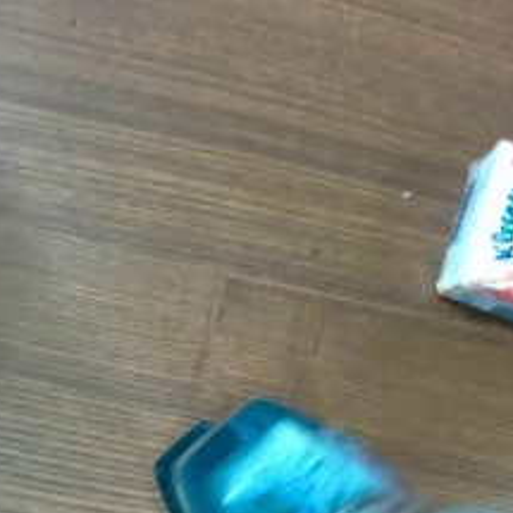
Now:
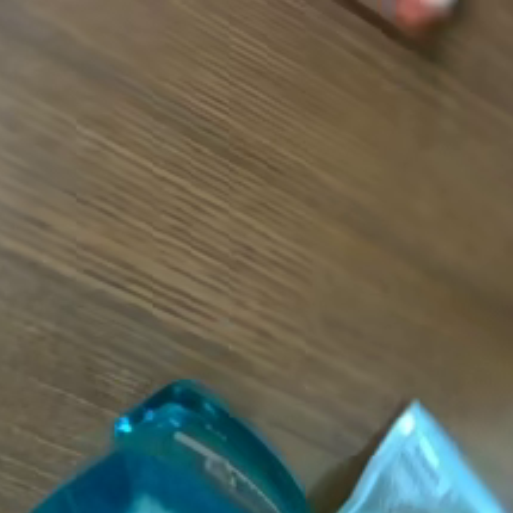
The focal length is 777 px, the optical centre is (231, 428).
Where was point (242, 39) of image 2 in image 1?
[485, 393]
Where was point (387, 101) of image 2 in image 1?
out of view
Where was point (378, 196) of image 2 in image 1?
out of view
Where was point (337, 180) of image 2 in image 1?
out of view
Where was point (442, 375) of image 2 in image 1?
out of view
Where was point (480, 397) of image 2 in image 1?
out of view
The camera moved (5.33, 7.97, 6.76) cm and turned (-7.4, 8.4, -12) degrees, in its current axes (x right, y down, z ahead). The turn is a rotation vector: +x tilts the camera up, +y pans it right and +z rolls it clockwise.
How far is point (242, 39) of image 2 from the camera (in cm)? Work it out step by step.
Same point in image 1: (485, 393)
Lens distortion: small
With the camera's turn undone = (485, 393) rotated by (7.4, -8.4, 12) degrees = (378, 336)
Disparity in y = 336 - 39 = 297 px
Pixels from centre = 336 - 428 = -92 px
Depth = (focal length * move down - pixels from centre * move ahead) / disparity = (777 * 7.97 - (-92) * 6.76) / 297 = (6192.69 - (-621.92)) / 297 = 6814.61 / 297 = 22.9 cm
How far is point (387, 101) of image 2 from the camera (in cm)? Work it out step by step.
Same point in image 1: out of view, so can't triangulate
Estimated depth ~ 24.2 cm
